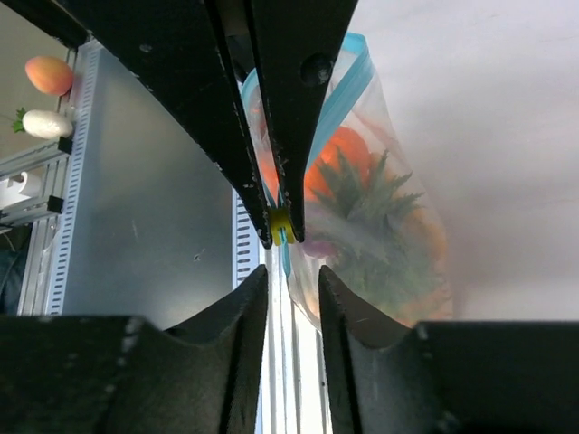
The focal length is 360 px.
- Find the depth of the orange toy seen at column 50, row 74. It may not be in the frame, in which case answer "unknown".
- 665 mm
